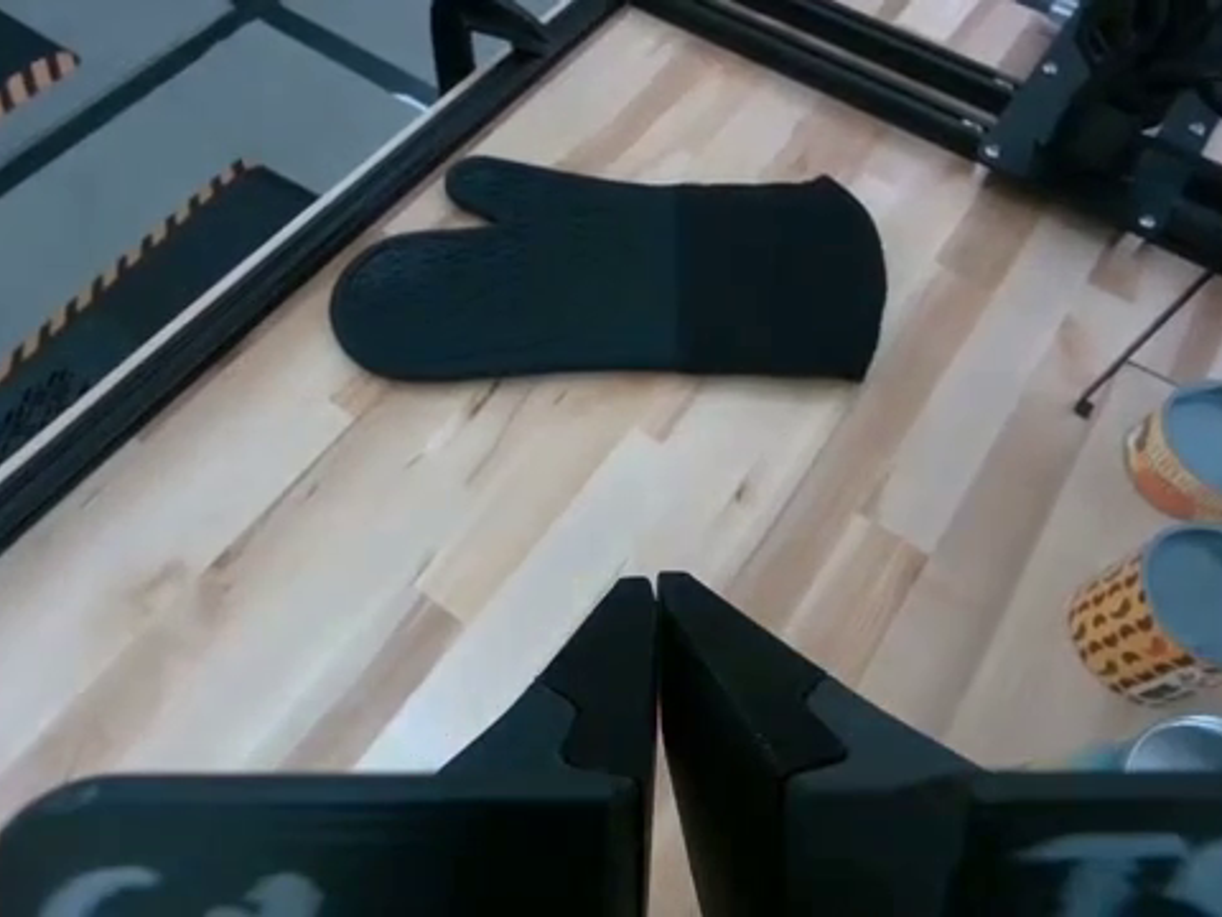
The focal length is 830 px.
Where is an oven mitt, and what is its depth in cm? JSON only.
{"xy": [678, 278], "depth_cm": 51.1}
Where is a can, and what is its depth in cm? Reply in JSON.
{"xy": [1215, 457], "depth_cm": 38.9}
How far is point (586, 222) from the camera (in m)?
0.533
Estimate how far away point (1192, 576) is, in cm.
33.8
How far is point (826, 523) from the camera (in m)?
0.454
